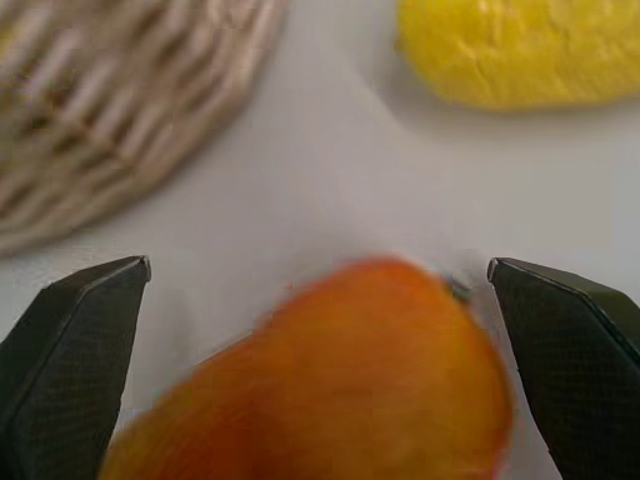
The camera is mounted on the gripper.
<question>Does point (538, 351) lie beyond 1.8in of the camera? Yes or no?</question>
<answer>Yes.</answer>
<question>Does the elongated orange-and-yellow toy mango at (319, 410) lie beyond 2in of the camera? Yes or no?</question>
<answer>Yes.</answer>
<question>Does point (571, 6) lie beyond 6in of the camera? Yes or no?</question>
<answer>No.</answer>
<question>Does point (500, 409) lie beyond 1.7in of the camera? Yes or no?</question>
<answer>Yes.</answer>
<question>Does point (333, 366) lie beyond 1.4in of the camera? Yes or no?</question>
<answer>Yes.</answer>
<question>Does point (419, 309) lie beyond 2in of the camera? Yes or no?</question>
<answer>Yes.</answer>
